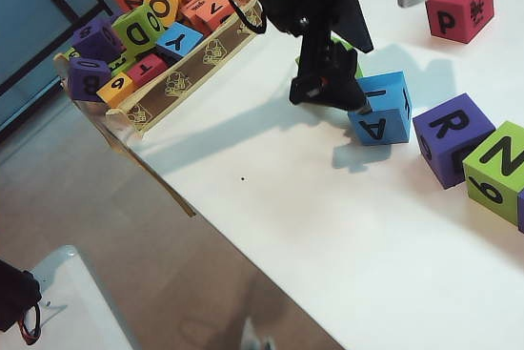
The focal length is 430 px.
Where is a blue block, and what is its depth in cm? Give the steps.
Pixel: (384, 126)
Endpoints: (376, 75), (383, 143)
Span in the image = sqrt((383 - 376)**2 + (143 - 75)**2) = 68 px
Actual span ~ 6.8 cm
Distance = focal length * actual span / span in the image = 430 * 6.8 / 68 = 43.0 cm
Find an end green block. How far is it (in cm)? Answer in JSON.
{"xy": [513, 154], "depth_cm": 32.4}
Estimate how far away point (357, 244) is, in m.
0.389
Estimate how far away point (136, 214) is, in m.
1.756
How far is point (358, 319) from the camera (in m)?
0.348
